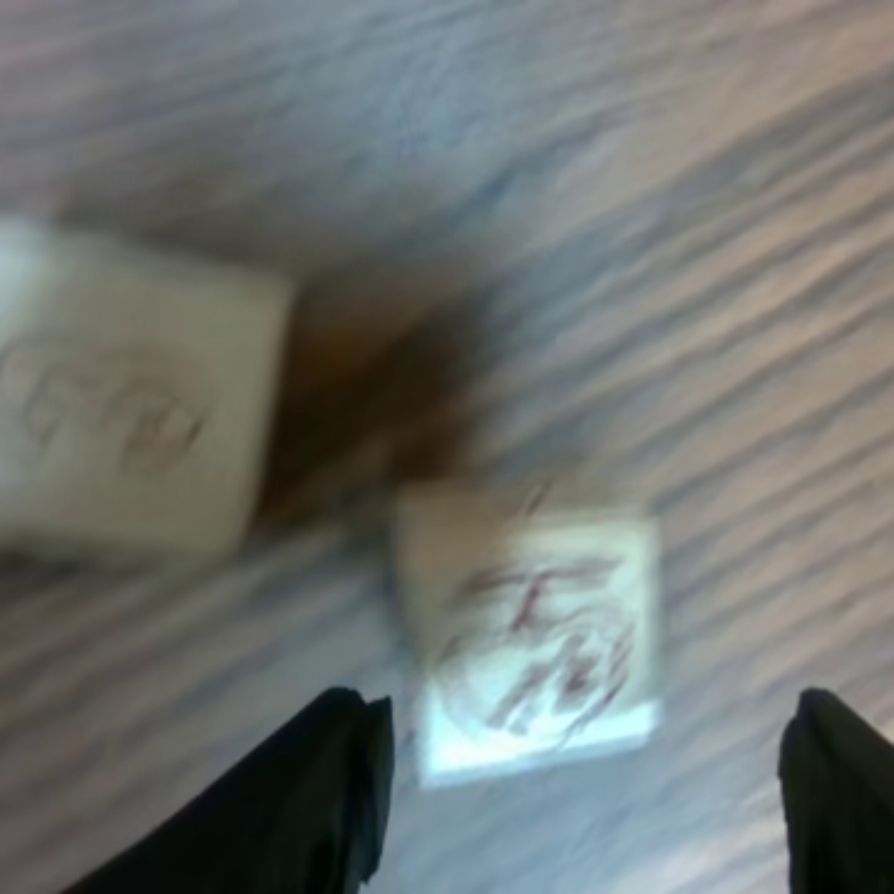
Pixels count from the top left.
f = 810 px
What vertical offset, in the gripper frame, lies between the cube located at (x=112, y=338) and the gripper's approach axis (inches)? 1.8 in up.
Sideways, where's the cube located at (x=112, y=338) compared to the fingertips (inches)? 1.7 in to the left.
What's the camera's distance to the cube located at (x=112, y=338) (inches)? 3.2 in.
